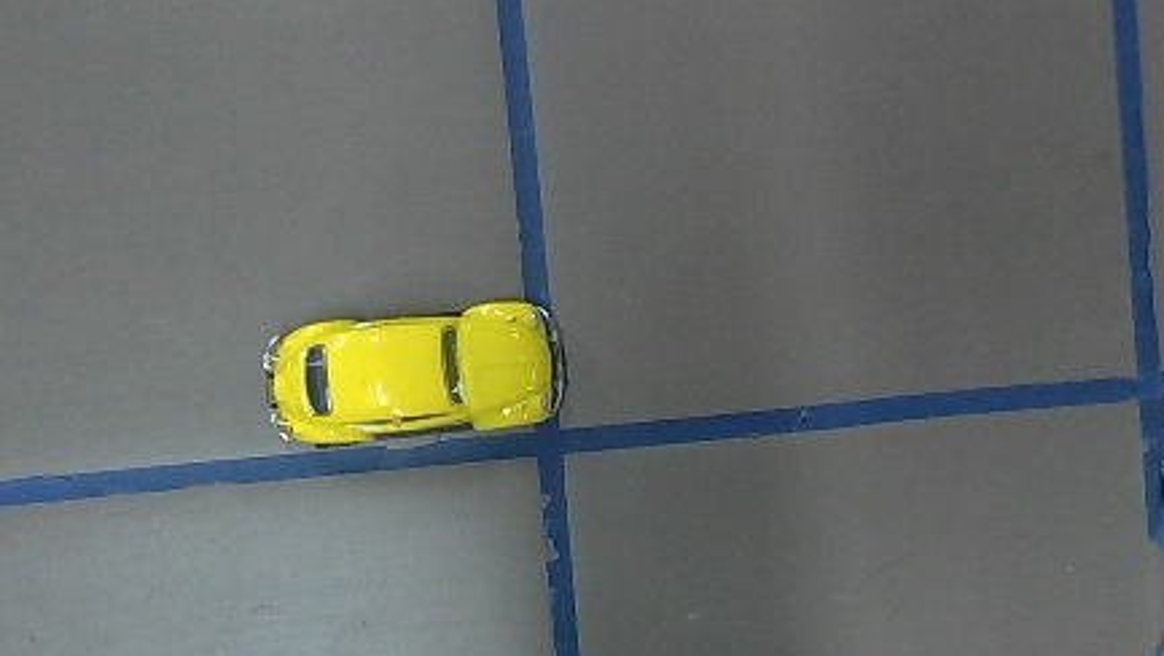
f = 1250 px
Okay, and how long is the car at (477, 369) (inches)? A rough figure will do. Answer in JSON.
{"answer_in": 4}
